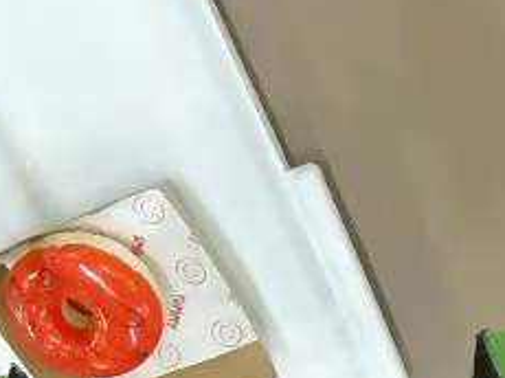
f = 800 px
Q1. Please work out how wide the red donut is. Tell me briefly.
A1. Best guess: 90mm.

